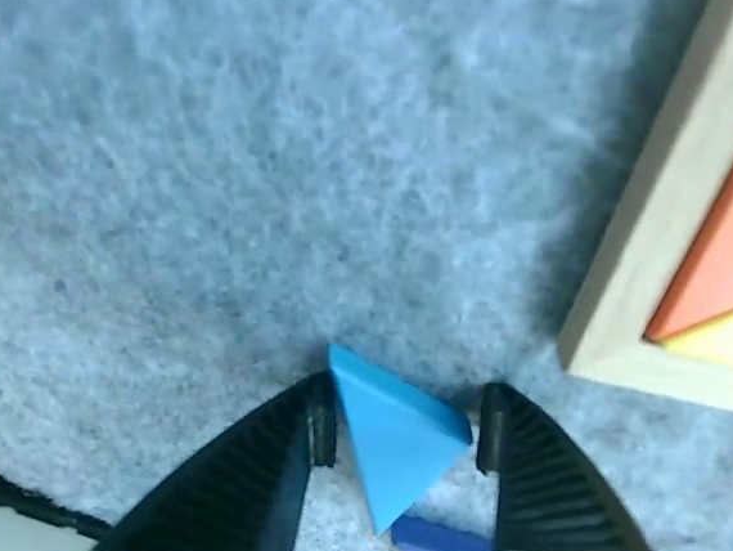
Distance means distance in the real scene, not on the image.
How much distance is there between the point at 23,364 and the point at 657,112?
12.9 cm

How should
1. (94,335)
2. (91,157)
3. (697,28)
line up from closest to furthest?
(697,28) < (91,157) < (94,335)

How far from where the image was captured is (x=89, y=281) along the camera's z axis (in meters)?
0.11

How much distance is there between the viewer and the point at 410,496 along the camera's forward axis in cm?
11.7

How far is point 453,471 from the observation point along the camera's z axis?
12.3 cm

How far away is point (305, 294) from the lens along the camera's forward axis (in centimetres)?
10.5

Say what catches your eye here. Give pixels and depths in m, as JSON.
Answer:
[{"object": "blue triangle", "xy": [396, 443], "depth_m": 0.111}]

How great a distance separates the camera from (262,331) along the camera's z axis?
0.11 meters

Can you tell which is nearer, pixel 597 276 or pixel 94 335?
pixel 597 276

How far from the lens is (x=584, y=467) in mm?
90

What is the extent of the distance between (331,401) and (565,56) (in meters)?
0.07

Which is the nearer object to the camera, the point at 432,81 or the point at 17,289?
the point at 432,81

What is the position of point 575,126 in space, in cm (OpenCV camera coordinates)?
(3.0, -2.1, 8.3)

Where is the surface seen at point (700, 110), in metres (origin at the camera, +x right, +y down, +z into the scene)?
(0.042, -0.021, 0.074)

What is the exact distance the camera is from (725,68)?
71mm

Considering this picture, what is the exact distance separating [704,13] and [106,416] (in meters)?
0.13

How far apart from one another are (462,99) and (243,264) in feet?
0.15

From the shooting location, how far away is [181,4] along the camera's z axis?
3.28 inches
